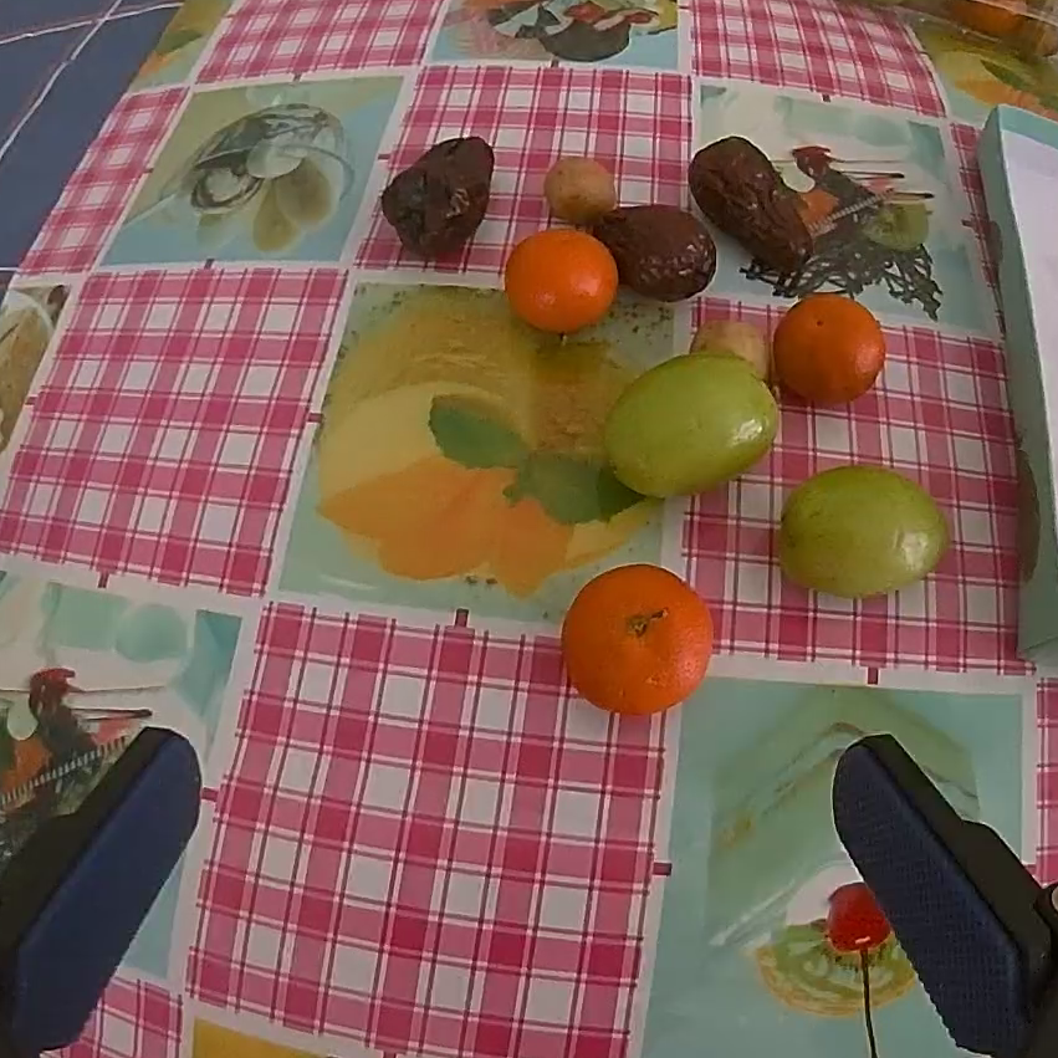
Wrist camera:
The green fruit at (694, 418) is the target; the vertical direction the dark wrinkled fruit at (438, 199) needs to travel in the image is down.
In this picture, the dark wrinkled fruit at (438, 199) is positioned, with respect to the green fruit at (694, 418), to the left.
